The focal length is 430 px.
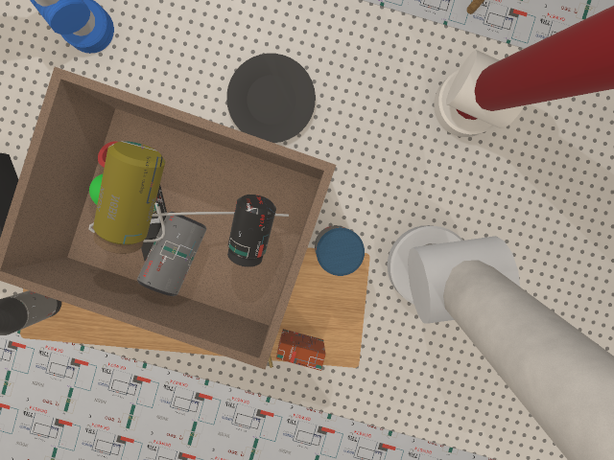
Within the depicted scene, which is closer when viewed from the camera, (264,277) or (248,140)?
(248,140)

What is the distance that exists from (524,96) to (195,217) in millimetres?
532

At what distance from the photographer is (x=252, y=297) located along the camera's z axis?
756mm

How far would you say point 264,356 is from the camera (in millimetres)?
592

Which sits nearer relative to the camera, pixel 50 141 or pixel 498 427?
pixel 50 141

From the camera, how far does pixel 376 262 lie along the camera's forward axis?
2.489ft

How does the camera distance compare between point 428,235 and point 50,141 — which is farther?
point 428,235

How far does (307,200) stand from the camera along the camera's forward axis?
749 mm

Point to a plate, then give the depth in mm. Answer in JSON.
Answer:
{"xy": [271, 97], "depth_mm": 739}

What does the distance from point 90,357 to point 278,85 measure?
1182 mm

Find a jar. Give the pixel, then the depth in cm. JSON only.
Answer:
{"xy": [127, 196], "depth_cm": 54.6}

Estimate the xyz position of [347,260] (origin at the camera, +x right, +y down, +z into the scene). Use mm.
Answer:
(62, 46, 647)

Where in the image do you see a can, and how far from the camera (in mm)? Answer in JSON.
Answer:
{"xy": [172, 255], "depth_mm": 649}

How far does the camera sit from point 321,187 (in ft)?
1.908

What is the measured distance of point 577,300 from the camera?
765mm

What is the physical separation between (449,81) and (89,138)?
598 mm

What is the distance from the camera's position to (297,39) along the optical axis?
0.739m

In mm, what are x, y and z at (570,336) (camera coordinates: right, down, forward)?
(223, 91, 361)

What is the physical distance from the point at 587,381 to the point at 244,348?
42.3cm

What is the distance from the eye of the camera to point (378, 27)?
0.739 metres
